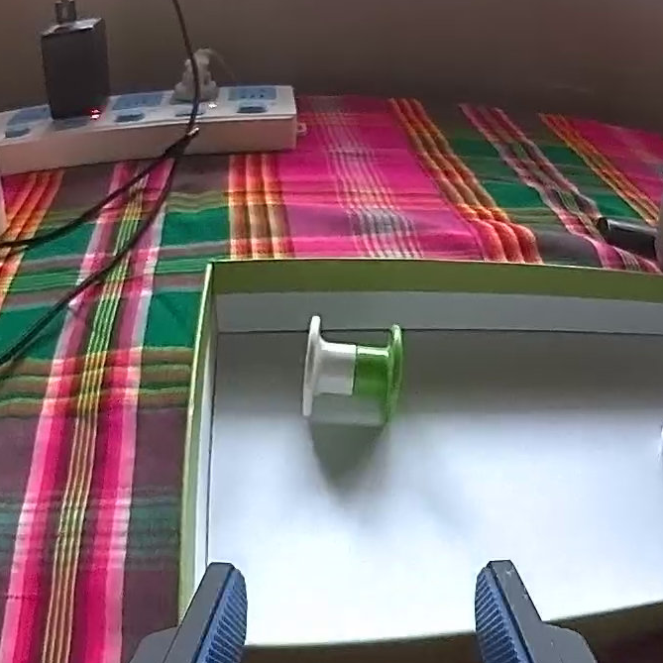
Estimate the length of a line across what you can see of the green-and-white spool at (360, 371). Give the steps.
Actual size ~ 3.0 cm
Edges: (304, 366), (400, 375)
Apparent size = sqrt((400 - 304)**2 + (375 - 366)**2) = 96 px
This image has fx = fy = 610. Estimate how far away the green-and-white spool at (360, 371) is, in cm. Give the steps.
Depth = focal length * actual size / apparent size = 610 * 3.0 / 96 = 19.1 cm
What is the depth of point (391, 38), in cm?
49.1
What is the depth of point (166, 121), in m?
0.347
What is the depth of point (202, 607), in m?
0.099
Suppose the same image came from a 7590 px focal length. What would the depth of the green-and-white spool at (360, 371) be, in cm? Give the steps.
Depth = focal length * actual size / apparent size = 7590 * 3.0 / 96 = 237.2 cm
